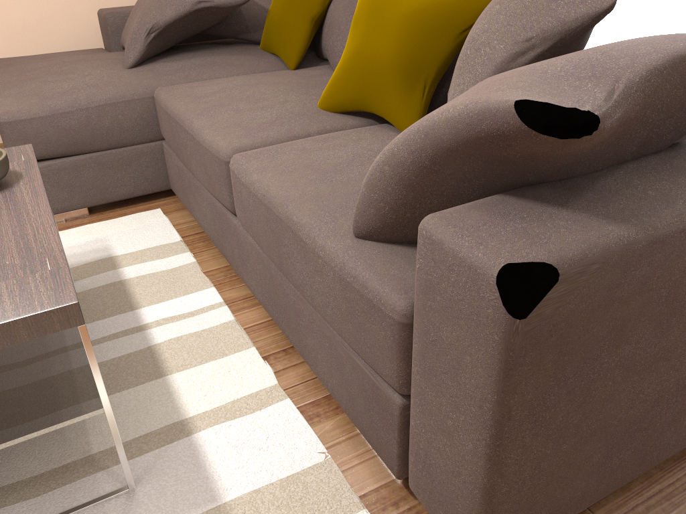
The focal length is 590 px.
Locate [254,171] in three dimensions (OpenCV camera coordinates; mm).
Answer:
(-262, -254, 1768)

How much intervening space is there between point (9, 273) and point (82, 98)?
5.08ft

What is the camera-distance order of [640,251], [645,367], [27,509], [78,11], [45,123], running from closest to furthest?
[640,251]
[645,367]
[27,509]
[45,123]
[78,11]

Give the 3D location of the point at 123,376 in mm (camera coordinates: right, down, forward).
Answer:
(-667, 363, 1806)

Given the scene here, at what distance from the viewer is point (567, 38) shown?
1.35m

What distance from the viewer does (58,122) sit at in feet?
8.33

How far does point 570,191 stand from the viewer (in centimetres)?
107

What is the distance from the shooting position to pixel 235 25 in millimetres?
3249

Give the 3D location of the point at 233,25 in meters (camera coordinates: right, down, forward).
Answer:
(-0.60, -1.27, 3.25)

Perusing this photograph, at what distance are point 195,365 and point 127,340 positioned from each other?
0.94 ft

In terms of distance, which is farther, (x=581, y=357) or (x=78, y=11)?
(x=78, y=11)

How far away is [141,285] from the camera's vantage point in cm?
225

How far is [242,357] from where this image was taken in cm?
187

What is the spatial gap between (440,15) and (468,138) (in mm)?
1038

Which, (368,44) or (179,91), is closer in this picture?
(368,44)

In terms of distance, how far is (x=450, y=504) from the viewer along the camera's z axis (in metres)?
1.18

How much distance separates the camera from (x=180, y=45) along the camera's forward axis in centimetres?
341

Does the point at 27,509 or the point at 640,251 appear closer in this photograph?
the point at 640,251

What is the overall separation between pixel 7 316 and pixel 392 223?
785 millimetres

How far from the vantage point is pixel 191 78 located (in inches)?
110

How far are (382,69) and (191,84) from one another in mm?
1102

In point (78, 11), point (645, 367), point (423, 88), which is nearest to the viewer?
point (645, 367)

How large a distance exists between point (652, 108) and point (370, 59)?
111 cm
